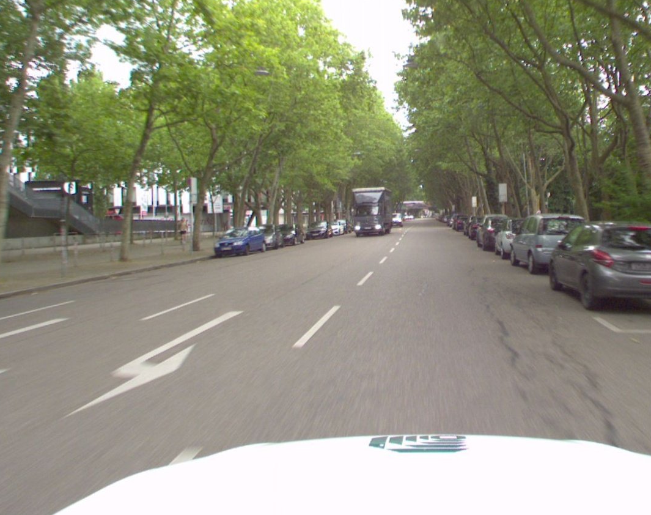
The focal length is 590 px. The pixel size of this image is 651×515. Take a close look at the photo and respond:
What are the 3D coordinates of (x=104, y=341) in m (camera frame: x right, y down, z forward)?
(-2.73, 1.03, 8.19)

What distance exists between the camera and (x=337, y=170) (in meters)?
61.9

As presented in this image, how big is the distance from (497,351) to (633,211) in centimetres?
1039

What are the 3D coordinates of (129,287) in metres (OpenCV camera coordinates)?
(-4.71, 0.69, 15.78)

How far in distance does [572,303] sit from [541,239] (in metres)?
5.11

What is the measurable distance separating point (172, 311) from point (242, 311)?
1.35 metres

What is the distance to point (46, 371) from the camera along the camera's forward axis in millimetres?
6661

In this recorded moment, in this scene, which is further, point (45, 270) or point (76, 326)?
point (45, 270)

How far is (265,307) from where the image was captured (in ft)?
33.8

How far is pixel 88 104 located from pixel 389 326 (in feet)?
102

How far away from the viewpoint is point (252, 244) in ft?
99.9

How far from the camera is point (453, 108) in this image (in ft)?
98.2

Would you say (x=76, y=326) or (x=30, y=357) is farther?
(x=76, y=326)

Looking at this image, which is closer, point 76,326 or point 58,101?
point 76,326

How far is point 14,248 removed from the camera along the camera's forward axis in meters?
39.6

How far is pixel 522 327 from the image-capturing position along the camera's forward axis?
777 centimetres

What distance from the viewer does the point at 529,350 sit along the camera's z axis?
250 inches

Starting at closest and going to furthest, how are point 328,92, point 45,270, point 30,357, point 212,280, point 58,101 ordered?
point 30,357 → point 212,280 → point 45,270 → point 58,101 → point 328,92

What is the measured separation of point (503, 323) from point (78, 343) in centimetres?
556

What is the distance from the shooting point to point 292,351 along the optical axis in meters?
6.87

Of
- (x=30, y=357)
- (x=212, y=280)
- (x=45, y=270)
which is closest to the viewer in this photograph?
(x=30, y=357)

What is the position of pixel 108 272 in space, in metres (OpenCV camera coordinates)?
(-7.18, 0.42, 21.66)

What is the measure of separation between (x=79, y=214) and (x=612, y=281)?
43.3 meters
